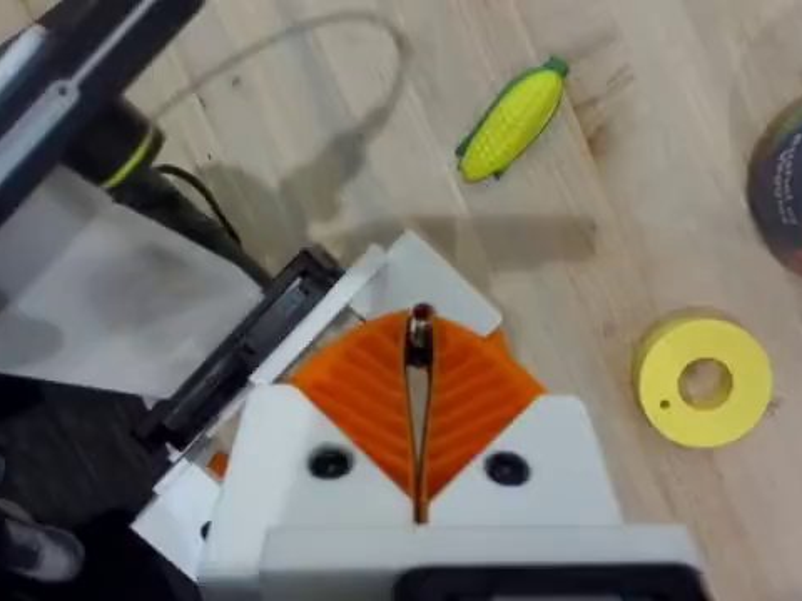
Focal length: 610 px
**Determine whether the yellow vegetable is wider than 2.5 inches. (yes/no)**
No

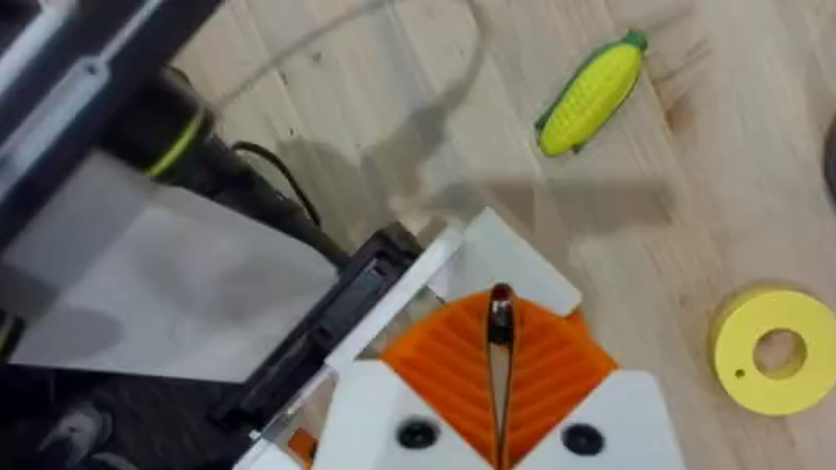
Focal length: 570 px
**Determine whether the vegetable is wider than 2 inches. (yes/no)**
No

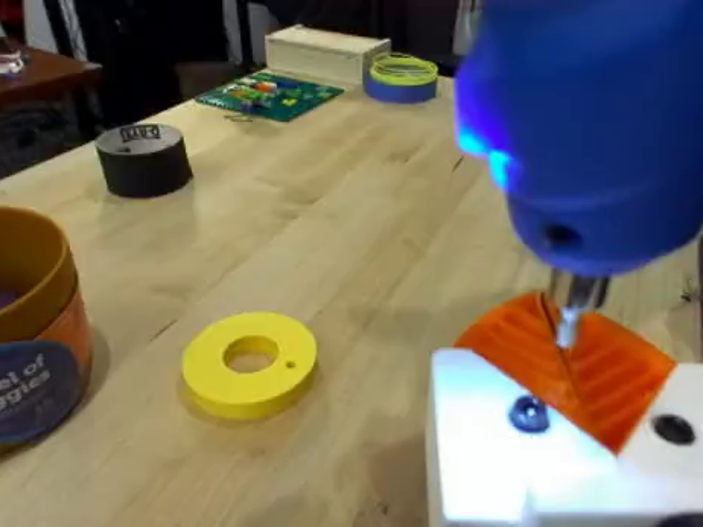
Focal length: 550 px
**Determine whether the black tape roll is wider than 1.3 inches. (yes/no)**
Yes

